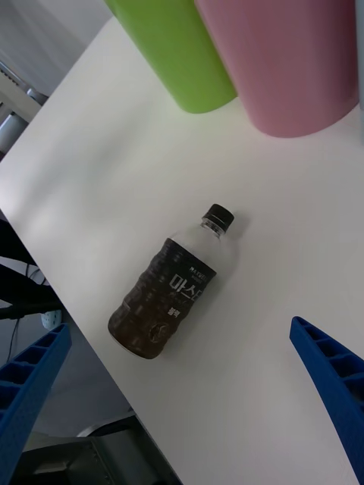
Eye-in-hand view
What's the grasp width for the bottle at (183, 267)?

about 6.4 centimeters

From the camera, how far is the pink bin?

about 28.7 centimeters

Need depth of the bottle at (183, 267) from the camera.

about 30.7 centimeters

If you measured the bottle at (183, 267) with a tape, what would you get along its longest side?

about 18.2 centimeters

